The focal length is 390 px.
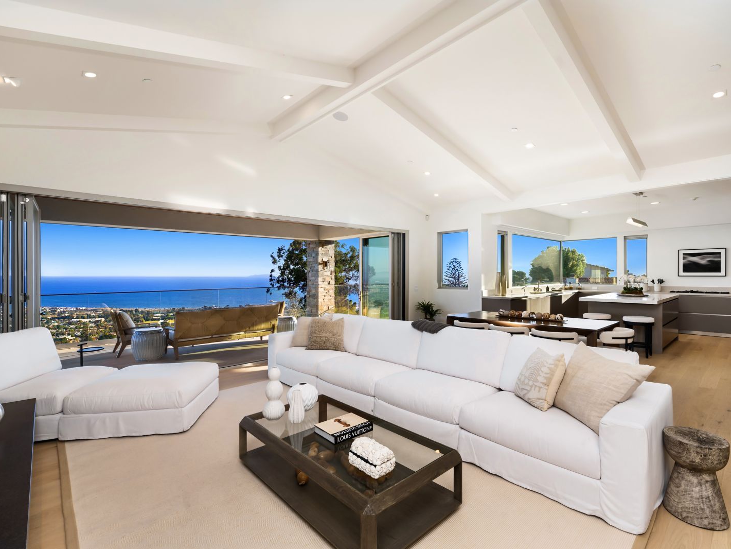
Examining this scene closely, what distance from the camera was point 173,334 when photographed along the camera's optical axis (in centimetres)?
595

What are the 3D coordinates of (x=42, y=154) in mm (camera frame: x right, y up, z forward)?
(-3129, 1167, 3852)

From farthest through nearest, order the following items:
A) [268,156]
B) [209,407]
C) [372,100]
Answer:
[268,156]
[372,100]
[209,407]

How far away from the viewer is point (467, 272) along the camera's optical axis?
24.0ft

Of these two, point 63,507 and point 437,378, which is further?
point 437,378

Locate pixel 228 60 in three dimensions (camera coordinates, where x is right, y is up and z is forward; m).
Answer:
(-1.10, 1.72, 3.15)

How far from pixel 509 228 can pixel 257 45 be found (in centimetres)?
605

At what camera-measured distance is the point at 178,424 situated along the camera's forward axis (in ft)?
10.2

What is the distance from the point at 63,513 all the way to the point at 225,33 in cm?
332

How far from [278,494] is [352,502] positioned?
0.70 meters

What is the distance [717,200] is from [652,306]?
3123 millimetres

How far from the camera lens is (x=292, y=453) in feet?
6.85

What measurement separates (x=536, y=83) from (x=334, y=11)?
2.04m

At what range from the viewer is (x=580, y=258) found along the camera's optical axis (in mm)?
9438

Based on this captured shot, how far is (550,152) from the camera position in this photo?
507 cm

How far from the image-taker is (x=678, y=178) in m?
4.93

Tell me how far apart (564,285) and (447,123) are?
654cm

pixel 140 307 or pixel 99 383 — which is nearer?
pixel 99 383

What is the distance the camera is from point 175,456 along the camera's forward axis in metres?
2.76

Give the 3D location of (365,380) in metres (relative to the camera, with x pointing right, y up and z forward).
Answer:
(0.00, -0.91, 3.32)

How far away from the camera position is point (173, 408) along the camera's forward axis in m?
3.11

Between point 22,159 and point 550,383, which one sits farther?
point 22,159

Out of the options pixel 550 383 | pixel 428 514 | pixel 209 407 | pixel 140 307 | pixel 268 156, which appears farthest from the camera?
pixel 140 307
